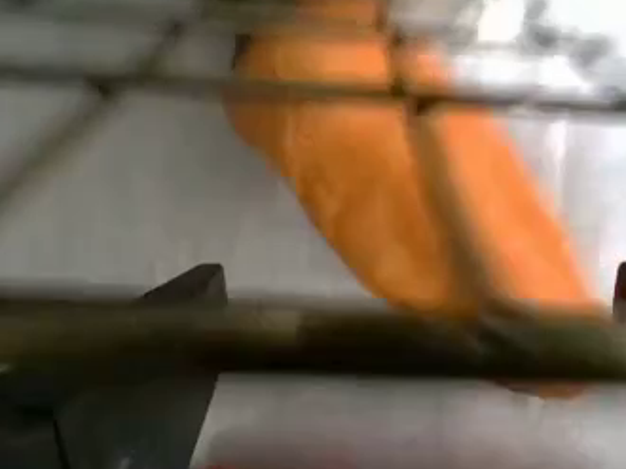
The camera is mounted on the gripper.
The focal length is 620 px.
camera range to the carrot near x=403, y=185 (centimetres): 13
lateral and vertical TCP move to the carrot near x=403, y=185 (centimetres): left 0 and up 1
